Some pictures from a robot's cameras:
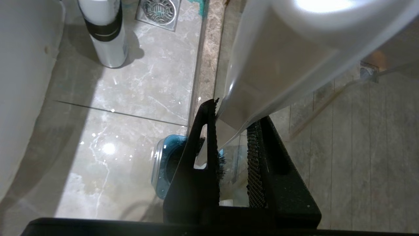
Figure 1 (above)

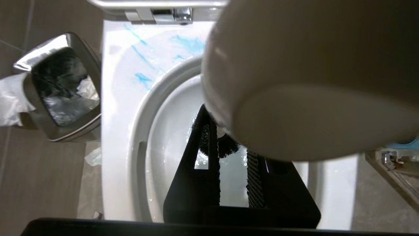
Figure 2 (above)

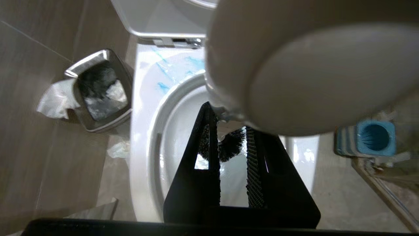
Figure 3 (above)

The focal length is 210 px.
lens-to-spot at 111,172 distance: 87.5 cm
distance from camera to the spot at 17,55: 50.2 cm
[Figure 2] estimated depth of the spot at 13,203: 51.8 cm
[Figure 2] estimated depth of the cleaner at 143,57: 32.9 cm
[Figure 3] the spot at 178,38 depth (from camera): 42.9 cm
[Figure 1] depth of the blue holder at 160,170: 32.4 cm
